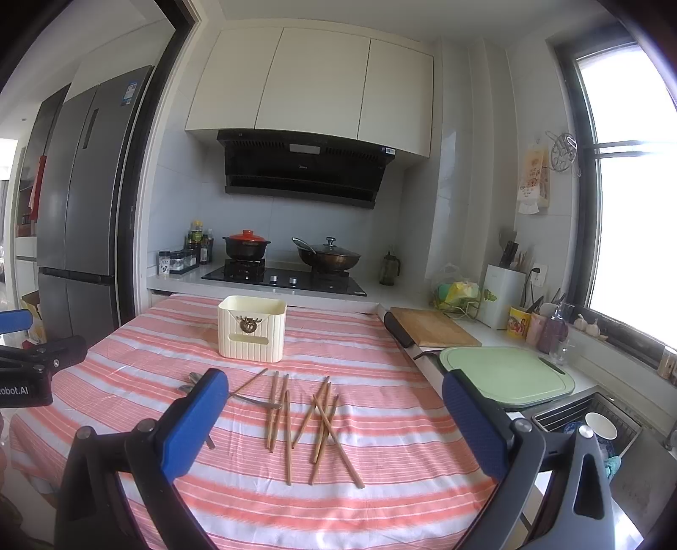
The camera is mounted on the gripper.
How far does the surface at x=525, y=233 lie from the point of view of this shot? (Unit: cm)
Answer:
88.7 cm
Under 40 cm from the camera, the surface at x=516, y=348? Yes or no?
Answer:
no
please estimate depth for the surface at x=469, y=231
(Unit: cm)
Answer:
109.1 cm
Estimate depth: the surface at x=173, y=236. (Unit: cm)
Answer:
115.5 cm
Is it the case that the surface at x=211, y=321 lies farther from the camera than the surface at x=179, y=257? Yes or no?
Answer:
no
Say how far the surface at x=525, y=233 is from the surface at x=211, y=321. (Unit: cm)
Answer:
128.0 cm
